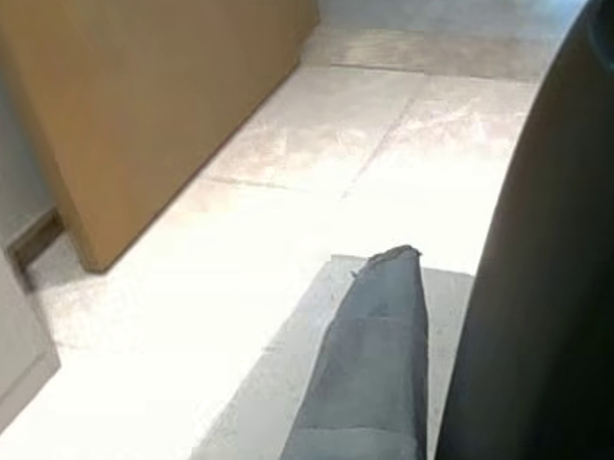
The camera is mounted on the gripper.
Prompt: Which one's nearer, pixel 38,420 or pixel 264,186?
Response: Pixel 38,420 is the nearer one.

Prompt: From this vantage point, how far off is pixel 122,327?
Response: 1.94 metres.

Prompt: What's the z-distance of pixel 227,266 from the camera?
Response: The depth is 2.04 metres.

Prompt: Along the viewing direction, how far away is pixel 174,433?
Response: Around 1.67 metres.

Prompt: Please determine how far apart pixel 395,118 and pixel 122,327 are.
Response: Roughly 0.90 metres in a straight line.

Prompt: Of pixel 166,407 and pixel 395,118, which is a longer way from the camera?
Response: Pixel 395,118 is the more distant one.

